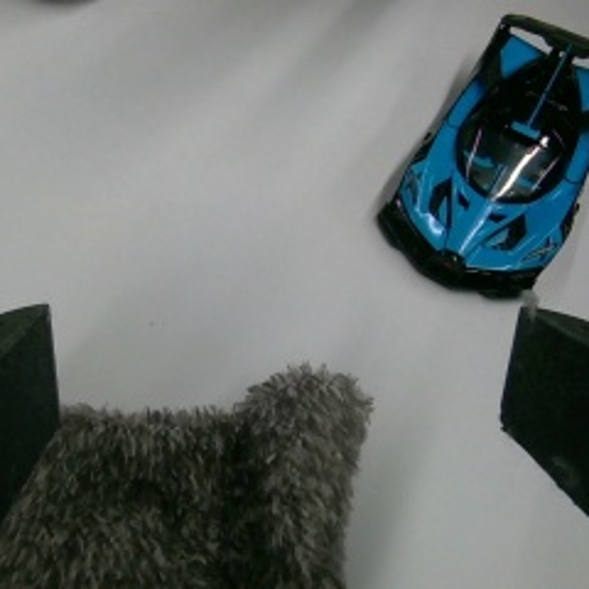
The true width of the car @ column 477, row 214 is 62 millimeters.
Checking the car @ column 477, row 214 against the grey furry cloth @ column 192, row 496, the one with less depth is the grey furry cloth.
